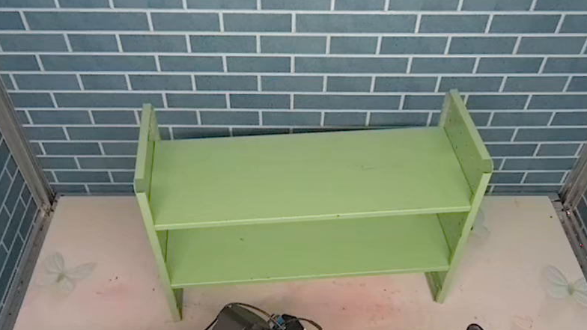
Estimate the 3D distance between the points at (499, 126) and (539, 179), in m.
0.20
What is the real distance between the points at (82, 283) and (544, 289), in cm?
92.3
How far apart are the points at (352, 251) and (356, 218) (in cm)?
15.3
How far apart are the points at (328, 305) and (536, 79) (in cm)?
59.1
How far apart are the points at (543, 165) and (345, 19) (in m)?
0.58
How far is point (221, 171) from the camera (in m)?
0.90
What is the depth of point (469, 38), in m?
1.00
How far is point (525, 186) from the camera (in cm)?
127.8
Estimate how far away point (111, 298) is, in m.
1.08
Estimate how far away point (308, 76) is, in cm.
105.4
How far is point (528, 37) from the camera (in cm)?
99.4
